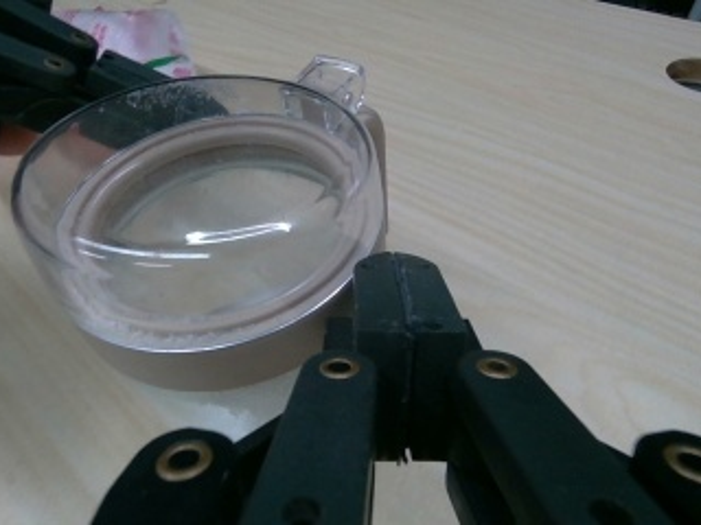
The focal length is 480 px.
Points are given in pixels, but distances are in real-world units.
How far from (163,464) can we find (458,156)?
0.812 ft

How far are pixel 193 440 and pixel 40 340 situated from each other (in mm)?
183

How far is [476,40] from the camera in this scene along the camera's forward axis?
1.204ft

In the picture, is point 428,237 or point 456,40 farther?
point 456,40

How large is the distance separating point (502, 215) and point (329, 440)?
0.204m

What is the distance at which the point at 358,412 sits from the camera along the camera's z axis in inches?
2.44

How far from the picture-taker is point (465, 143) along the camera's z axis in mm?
281

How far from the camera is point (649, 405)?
0.171 meters

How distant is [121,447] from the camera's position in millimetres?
171

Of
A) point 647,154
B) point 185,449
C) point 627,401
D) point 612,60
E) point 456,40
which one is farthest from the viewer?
point 456,40

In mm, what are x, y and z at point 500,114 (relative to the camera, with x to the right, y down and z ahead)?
(94, -93, 299)

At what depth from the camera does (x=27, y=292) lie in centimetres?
22.2

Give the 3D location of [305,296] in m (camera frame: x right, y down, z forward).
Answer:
(-0.010, 0.007, 0.102)

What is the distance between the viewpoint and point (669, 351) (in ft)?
0.608

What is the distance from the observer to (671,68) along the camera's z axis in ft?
1.091

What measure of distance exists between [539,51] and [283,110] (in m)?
0.299

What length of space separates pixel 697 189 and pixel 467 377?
247 mm

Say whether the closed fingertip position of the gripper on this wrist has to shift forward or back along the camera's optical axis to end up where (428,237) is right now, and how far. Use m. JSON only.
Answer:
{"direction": "forward", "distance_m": 0.120}

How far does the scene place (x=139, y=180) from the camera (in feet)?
0.371

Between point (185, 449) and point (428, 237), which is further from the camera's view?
point (428, 237)

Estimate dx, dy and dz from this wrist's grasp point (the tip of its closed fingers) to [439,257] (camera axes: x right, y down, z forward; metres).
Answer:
(0.033, -0.009, 0.111)

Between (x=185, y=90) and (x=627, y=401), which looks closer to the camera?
(x=185, y=90)

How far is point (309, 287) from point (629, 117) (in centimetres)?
27.7

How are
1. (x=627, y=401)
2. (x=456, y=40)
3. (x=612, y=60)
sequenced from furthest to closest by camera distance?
1. (x=456, y=40)
2. (x=612, y=60)
3. (x=627, y=401)

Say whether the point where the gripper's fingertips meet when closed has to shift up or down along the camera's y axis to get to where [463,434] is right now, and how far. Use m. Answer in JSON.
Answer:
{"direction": "down", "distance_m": 0.020}

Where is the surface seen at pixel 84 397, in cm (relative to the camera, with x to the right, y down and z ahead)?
(-10.4, 5.3, 18.5)

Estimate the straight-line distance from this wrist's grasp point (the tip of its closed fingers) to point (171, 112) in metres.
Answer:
0.077
